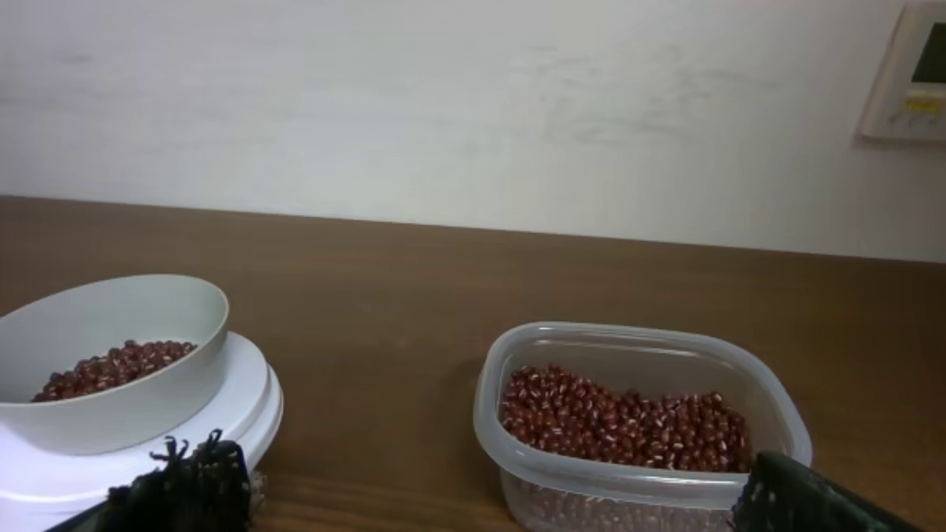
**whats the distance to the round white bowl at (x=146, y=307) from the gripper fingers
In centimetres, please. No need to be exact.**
32cm.

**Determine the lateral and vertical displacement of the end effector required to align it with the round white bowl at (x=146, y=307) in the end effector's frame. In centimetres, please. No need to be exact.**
Left by 23cm, then down by 8cm.

